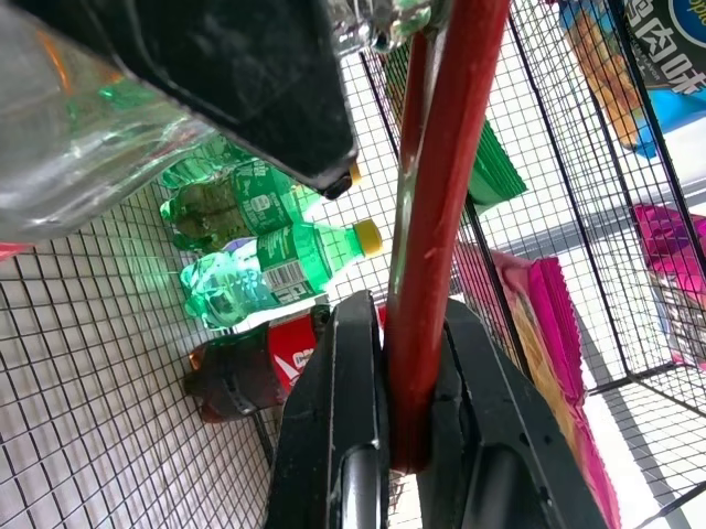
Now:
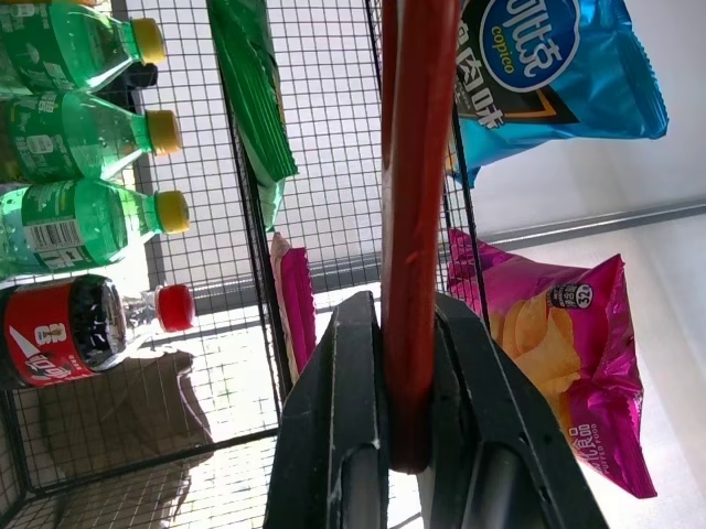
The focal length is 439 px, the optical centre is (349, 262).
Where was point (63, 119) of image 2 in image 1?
[274, 178]
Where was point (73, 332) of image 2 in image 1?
hidden
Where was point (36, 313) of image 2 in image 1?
[292, 342]
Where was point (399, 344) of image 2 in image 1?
on the gripper
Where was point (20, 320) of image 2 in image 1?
[280, 349]
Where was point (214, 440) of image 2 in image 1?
hidden
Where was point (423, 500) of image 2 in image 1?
on the gripper
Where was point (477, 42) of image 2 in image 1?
[665, 10]
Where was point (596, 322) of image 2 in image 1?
out of view
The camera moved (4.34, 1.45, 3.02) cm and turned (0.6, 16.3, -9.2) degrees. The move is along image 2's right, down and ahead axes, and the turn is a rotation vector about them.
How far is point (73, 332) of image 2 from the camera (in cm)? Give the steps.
Same point in image 1: hidden, so can't triangulate
Estimated depth ≈ 23.6 cm
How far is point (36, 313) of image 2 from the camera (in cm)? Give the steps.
Same point in image 1: (292, 342)
Lens distortion: small
Corrected for the turn = (292, 342) rotated by (-0.6, -16.3, 9.2) degrees = (142, 332)
Parallax in x = 142 - 36 = 106 px
Pixels from centre = 142 - 349 = -207 px
Depth = (focal length × move right - pixels from centre × move ahead) / parallax = (439 × 4.34 - (-207) × 3.02) / 106 = (1905.26 - (-625.14)) / 106 = 2530.4 / 106 = 23.9 cm
